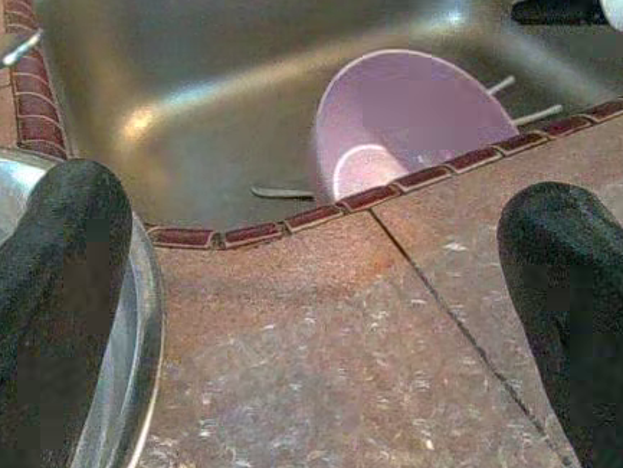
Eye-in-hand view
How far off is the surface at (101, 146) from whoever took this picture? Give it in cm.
38.9

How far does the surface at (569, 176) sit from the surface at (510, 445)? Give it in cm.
9.1

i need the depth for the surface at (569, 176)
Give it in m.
0.184

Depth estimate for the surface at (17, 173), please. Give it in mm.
155

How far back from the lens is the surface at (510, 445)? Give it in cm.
13.0

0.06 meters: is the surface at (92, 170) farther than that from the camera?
Yes.

